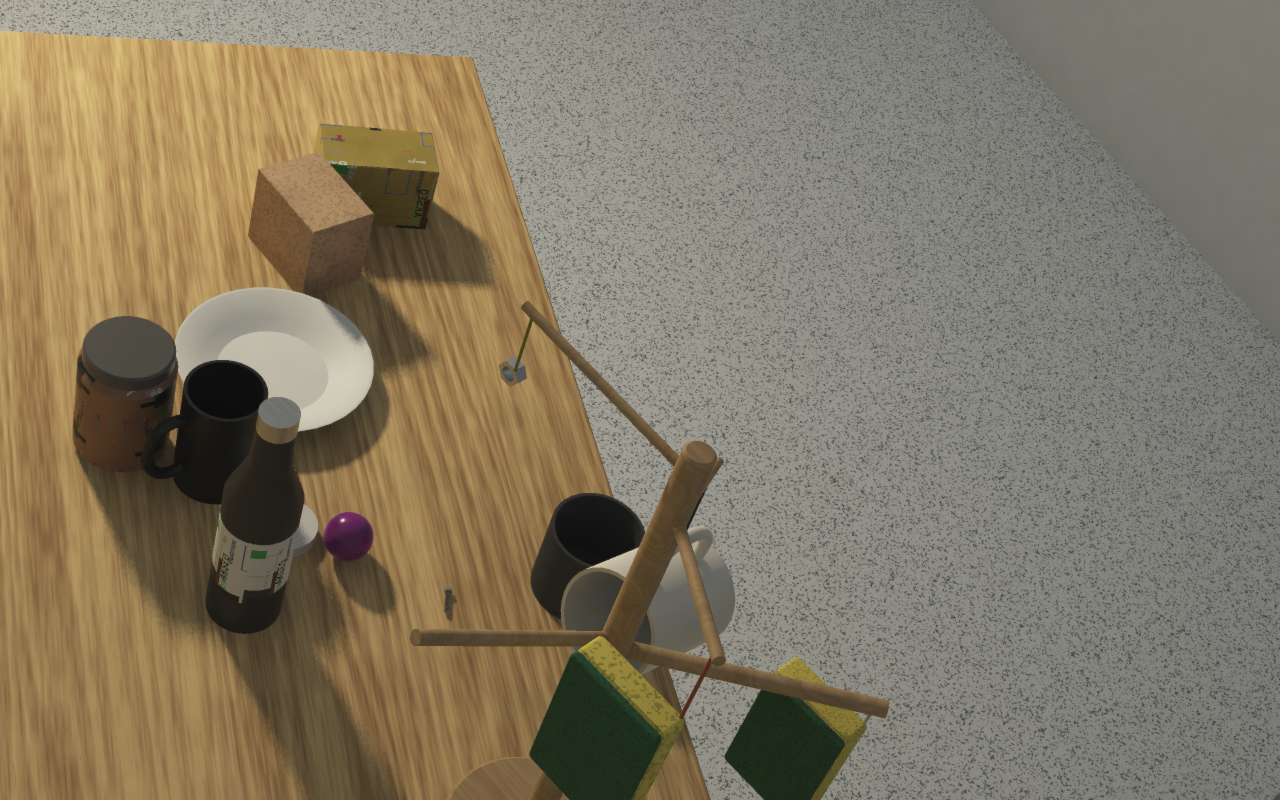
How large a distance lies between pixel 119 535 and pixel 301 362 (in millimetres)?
253

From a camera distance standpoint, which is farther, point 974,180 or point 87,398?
point 974,180

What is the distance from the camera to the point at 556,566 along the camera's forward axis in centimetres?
147.3

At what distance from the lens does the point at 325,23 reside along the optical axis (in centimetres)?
350.0

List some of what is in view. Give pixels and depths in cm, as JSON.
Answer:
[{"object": "box", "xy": [384, 170], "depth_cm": 172.1}, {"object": "nut", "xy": [510, 374], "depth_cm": 114.6}]

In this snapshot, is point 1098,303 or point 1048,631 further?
point 1098,303

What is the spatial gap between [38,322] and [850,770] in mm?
1482

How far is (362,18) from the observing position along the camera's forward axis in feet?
11.62

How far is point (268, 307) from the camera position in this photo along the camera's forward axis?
1.64 meters

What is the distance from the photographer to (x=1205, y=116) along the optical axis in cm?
370.1

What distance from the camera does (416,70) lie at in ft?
6.43

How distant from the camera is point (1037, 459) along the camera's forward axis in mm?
3202

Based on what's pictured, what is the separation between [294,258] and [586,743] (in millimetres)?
738

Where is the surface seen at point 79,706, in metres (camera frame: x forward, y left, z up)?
(1.332, 0.418, -0.228)

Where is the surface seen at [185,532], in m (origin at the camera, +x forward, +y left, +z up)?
(1.464, 0.372, -0.108)

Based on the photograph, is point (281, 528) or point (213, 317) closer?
point (281, 528)

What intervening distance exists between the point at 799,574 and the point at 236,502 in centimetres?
165.7

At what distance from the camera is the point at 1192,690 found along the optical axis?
292.3cm
